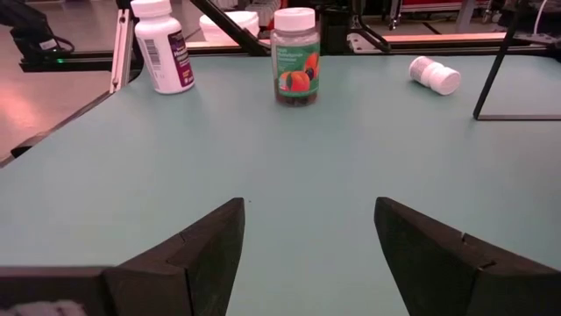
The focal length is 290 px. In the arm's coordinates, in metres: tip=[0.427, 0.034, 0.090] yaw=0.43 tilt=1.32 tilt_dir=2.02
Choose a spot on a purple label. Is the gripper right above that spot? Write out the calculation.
Purple label: pixel (182, 60)
Spot straight below the gripper: below the image
Error right in the image ≈ -0.163 m
Error up in the image ≈ 0.357 m
Image right, in the arm's axes = (cos(yaw), sin(yaw)) = (cos(0.43), sin(0.43)) = (0.909, 0.417)
Image up, in the arm's axes = (-sin(yaw), cos(yaw)) = (-0.417, 0.909)
Move = error right · image right + error up · image up = -0.163 · (0.909, 0.417) + 0.357 · (-0.417, 0.909) = (-0.297, 0.257) m
New position = tip + move = (0.427, 0.034) + (-0.297, 0.257) = (0.130, 0.291) m
Length of the move = √((-0.297)² + 0.257²) = 0.393 m
Lined up (within 0.02 m)? 0.393 ≥ 0.02, so no
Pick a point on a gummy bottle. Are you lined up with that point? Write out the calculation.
Gummy bottle: pixel (295, 56)
Spot straight below the gripper: below the image
Error right in the image ≈ 0.005 m
Error up in the image ≈ 0.270 m
Image right, in the arm's axes = (cos(yaw), sin(yaw)) = (cos(0.43), sin(0.43)) = (0.909, 0.417)
Image up, in the arm's axes = (-sin(yaw), cos(yaw)) = (-0.417, 0.909)
Move = error right · image right + error up · image up = 0.005 · (0.909, 0.417) + 0.270 · (-0.417, 0.909) = (-0.108, 0.248) m
New position = tip + move = (0.427, 0.034) + (-0.108, 0.248) = (0.319, 0.282) m
Length of the move = √((-0.108)² + 0.248²) = 0.270 m
Lined up (within 0.02 m)? 0.270 ≥ 0.02, so no
